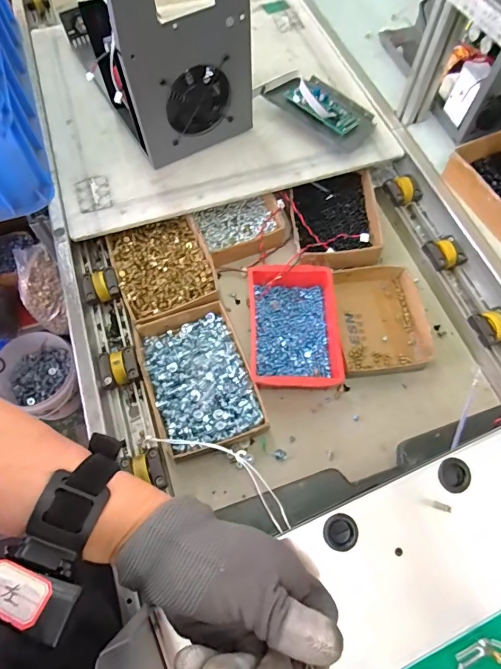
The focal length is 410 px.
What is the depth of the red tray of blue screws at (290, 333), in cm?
65.5
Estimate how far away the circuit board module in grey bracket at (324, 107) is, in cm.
77.4
